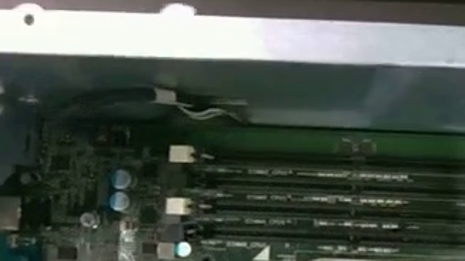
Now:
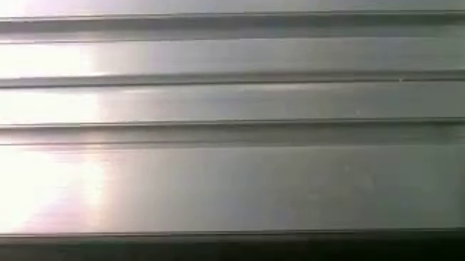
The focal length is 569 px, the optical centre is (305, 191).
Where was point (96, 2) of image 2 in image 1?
out of view
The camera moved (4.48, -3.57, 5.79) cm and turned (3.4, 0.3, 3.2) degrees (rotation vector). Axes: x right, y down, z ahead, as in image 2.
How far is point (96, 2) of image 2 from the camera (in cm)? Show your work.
Match in image 1: out of view, so can't triangulate
Estimated depth ≈ 21.0 cm
